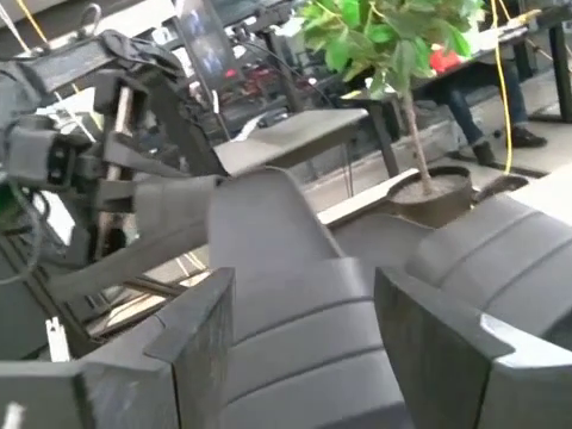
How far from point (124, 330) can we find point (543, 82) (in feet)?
14.43

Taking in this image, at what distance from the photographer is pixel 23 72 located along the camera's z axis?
347mm

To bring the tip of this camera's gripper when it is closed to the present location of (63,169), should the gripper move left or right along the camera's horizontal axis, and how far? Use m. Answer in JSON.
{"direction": "left", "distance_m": 0.207}

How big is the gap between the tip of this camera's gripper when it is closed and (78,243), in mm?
320

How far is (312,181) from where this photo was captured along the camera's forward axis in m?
3.67

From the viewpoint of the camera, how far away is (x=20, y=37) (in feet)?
9.27

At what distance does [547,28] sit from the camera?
2.68 m

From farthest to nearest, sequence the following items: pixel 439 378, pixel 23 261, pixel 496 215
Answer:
pixel 23 261 > pixel 496 215 > pixel 439 378

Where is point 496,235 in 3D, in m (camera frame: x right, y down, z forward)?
(0.111, 0.011, 0.205)

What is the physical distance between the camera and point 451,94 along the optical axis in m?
2.96

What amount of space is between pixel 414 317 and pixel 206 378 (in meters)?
0.04

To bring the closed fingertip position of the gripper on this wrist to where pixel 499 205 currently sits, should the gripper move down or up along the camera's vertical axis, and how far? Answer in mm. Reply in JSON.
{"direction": "up", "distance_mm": 24}

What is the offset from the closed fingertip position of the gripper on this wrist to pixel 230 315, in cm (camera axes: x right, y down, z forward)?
(-2.1, 0.7, -1.4)

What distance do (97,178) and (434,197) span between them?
433mm

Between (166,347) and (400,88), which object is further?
(400,88)

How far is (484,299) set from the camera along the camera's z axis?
0.588ft

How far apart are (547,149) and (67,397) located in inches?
126.31

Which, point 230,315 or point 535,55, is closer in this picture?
point 230,315

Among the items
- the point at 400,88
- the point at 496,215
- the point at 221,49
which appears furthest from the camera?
the point at 221,49

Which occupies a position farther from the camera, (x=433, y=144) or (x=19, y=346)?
(x=433, y=144)

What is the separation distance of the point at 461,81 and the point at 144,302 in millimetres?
2900

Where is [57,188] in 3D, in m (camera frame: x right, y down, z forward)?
(-0.203, -0.023, 0.332)

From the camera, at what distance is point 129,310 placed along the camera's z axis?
0.79m

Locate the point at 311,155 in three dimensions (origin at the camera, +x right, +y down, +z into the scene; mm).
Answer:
(67, -158, 1036)

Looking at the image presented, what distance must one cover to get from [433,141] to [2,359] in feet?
12.85

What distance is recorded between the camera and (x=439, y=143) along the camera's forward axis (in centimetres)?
345.4

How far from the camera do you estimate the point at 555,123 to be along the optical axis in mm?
3009
